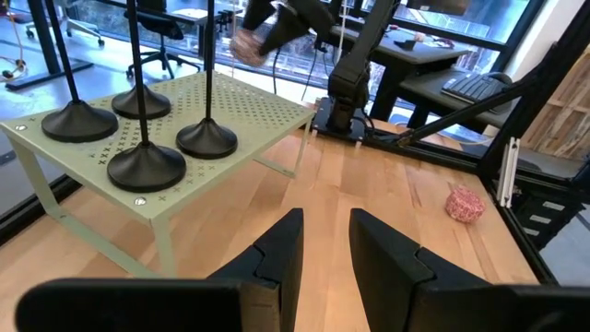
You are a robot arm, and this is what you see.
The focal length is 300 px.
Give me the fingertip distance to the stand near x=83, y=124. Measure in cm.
roughly 31.5 cm
